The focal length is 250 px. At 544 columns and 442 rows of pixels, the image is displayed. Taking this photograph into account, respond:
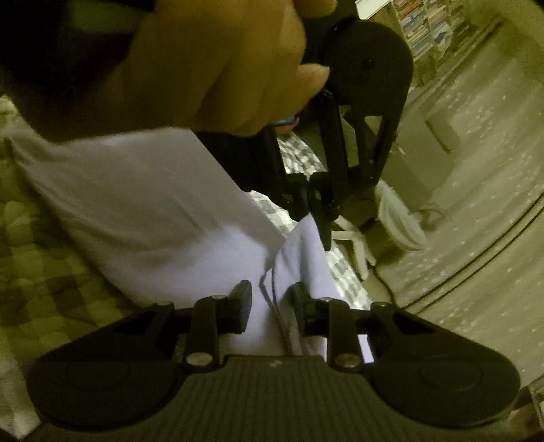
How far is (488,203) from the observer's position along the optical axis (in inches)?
48.85

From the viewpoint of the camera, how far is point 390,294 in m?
1.66

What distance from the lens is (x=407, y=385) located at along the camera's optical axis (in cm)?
4.2

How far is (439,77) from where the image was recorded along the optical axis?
144.5cm

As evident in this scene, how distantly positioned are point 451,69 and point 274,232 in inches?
87.70

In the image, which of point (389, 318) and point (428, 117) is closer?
point (389, 318)

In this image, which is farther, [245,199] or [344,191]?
[245,199]

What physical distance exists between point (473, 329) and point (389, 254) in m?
0.86

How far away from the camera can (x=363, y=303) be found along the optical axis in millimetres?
298

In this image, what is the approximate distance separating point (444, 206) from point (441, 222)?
0.11m

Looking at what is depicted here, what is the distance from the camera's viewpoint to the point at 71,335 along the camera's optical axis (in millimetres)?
74

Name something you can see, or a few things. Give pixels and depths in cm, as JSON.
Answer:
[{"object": "white garment", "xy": [143, 211], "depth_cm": 14.4}]

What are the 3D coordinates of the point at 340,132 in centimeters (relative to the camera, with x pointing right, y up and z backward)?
(3.2, 4.5, -11.4)

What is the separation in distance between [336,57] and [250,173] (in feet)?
0.27

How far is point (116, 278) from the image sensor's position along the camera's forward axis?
0.11 meters

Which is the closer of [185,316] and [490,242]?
[185,316]

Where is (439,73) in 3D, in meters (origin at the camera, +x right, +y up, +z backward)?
(1.350, 1.241, -1.444)

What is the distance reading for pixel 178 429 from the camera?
3.2 centimetres
